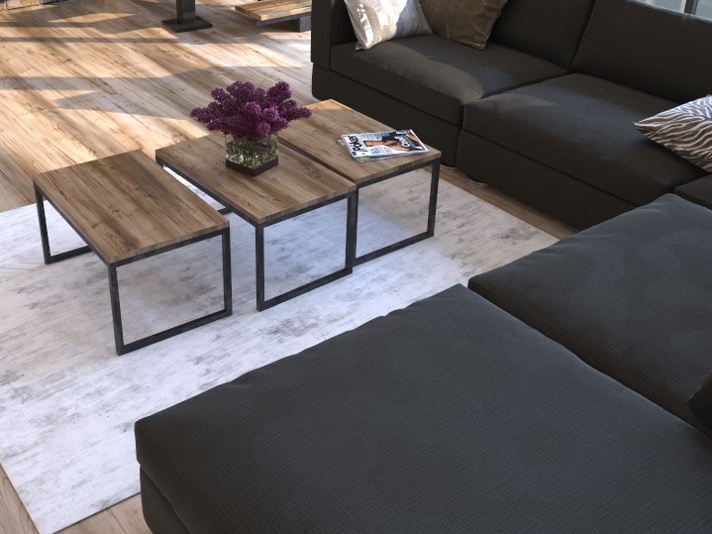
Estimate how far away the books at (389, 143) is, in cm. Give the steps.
Endpoints: (344, 147), (421, 140)
Real size: about 28.1 cm
Size in the image = sqrt((421 - 344)^2 + (147 - 140)^2) = 77 px
Focal length: about 880 px
Depth = focal length * real size / size in the image = 880 * 28.1 / 77 = 321.1 cm
